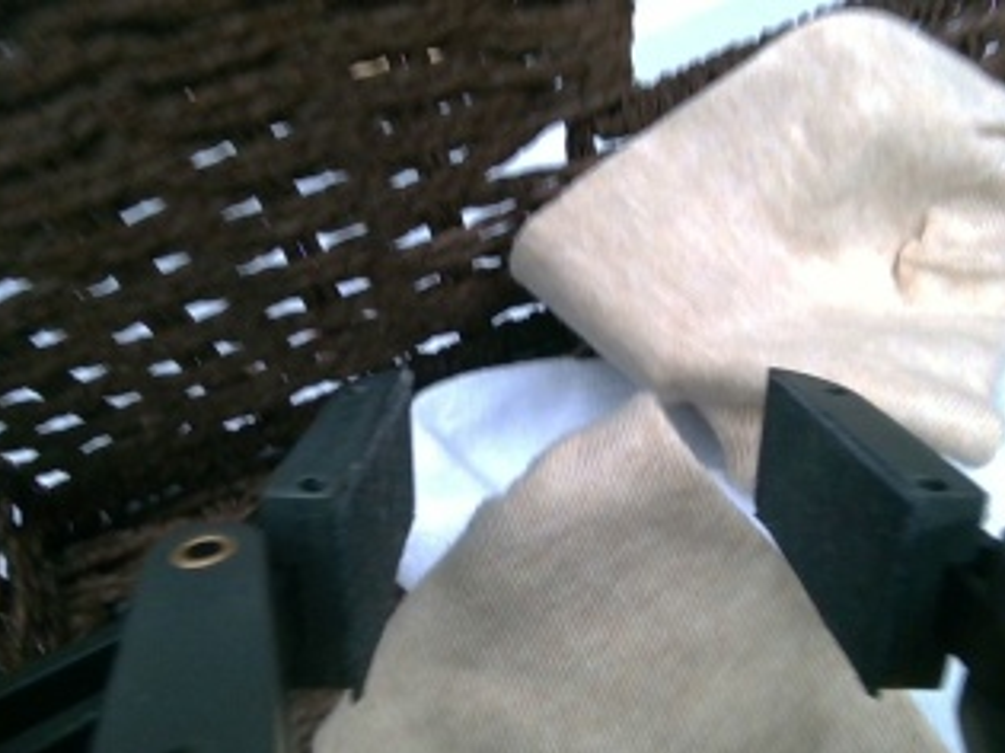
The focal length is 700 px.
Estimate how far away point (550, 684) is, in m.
0.105
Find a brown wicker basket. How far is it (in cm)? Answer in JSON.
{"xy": [183, 205], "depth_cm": 11.2}
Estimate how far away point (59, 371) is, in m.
0.126
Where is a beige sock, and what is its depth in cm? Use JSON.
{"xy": [811, 231], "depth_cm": 13.8}
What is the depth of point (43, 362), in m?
0.123
